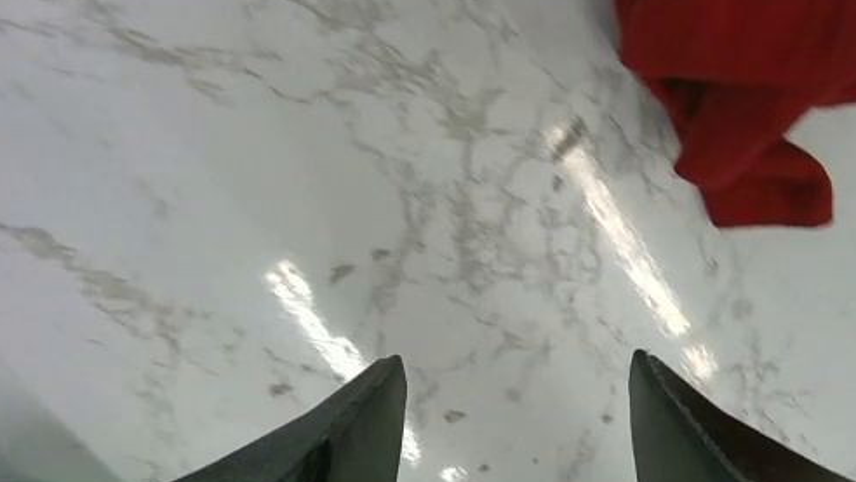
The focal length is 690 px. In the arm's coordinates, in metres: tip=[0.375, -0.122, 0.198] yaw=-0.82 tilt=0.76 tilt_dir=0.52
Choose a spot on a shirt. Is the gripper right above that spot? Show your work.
Shirt: at (764, 23)
Spot straight below the gripper: (434, 269)
Offset right in the image ≈ 0.125 m
Offset up in the image ≈ 0.103 m
Image right, in the arm's axes = (cos(yaw), sin(yaw)) = (cos(-0.82), sin(-0.82)) = (0.682, -0.731)
Image up, in the arm's axes = (-sin(yaw), cos(yaw)) = (0.731, 0.682)
Move = offset right × image right + offset up × image up = 0.125 × (0.682, -0.731) + 0.103 × (0.731, 0.682) = (0.161, -0.021) m
Goal = tip + move = (0.375, -0.122) + (0.161, -0.021) = (0.536, -0.143) m
Distance to move = √(0.161² + (-0.021)²) = 0.162 m
Lined up (within 0.02 m)? 0.162 ≥ 0.02, so no
